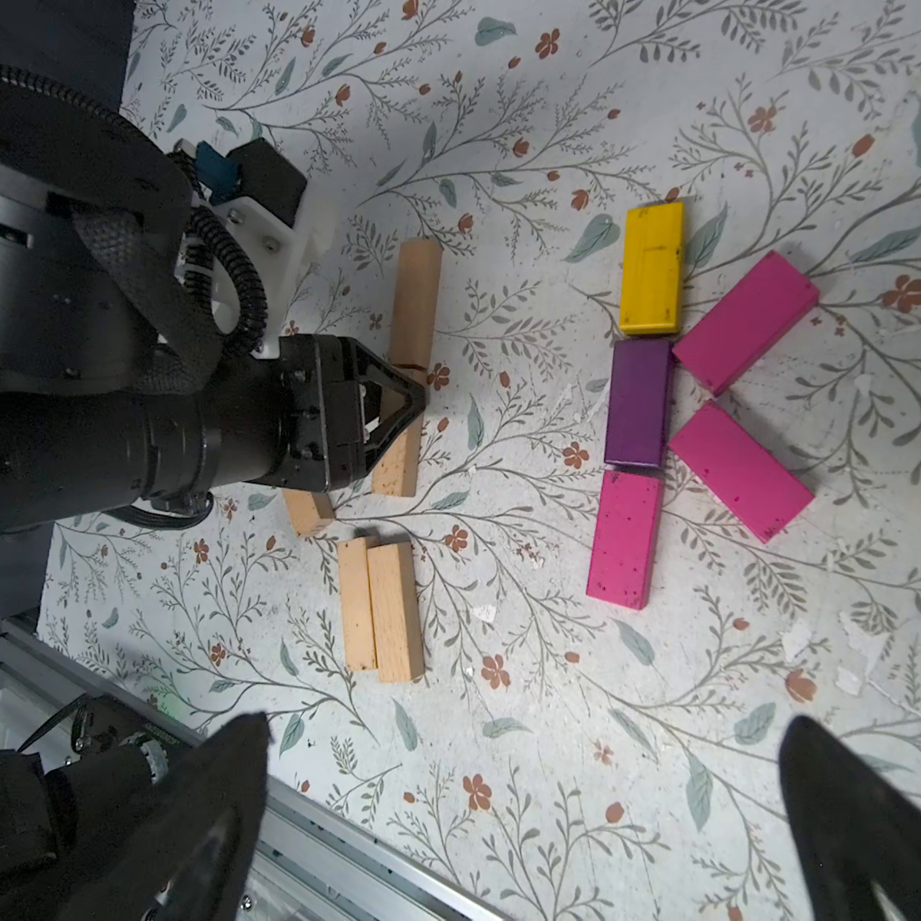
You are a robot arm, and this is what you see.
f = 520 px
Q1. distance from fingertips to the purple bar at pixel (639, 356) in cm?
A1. 19.8 centimeters

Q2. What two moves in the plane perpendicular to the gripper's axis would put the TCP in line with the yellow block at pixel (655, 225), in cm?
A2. right 6.2 centimeters, up 6.7 centimeters

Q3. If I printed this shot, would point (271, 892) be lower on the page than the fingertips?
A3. yes

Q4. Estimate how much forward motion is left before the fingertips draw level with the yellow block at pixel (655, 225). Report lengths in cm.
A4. 21.9 centimeters

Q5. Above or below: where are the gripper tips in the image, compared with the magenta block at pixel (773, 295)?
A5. below

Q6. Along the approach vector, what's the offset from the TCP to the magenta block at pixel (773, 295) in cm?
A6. 17.8 centimeters

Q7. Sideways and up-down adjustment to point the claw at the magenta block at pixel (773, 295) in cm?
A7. right 11.0 centimeters, up 4.2 centimeters

